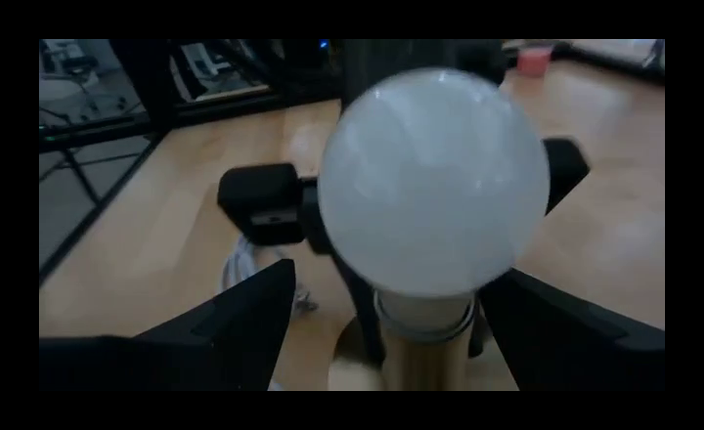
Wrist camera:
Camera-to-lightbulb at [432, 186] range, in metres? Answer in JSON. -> {"answer_m": 0.067}
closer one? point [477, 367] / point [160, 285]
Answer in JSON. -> {"answer": "point [477, 367]"}
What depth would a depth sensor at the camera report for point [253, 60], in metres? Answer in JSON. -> {"answer_m": 0.508}
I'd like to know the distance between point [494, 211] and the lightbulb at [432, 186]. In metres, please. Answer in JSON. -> {"answer_m": 0.014}
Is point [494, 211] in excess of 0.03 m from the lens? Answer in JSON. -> {"answer": true}
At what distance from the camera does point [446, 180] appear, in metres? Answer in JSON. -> {"answer_m": 0.067}
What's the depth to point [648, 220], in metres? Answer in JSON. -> {"answer_m": 0.243}
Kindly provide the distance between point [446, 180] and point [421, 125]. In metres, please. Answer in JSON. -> {"answer_m": 0.013}
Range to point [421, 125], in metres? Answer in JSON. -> {"answer_m": 0.069}
